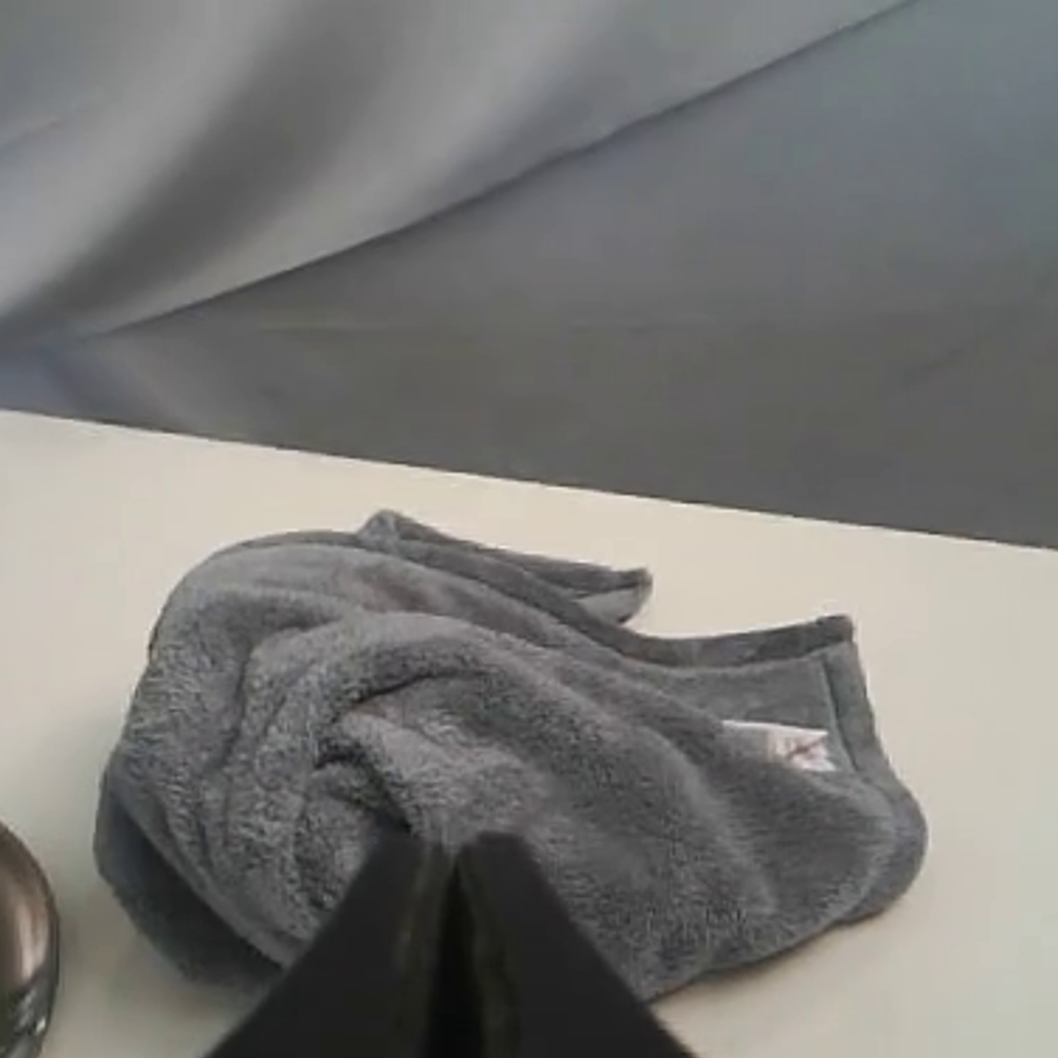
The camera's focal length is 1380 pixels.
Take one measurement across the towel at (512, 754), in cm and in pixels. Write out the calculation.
Physical span ≈ 28.2 cm
Opposite edges: (119, 741), (890, 768)
Apparent span = √((890 - 119)² + (768 - 741)²) = 771 px
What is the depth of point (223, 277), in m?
1.268
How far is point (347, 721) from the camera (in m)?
0.440
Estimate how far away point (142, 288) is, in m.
1.318
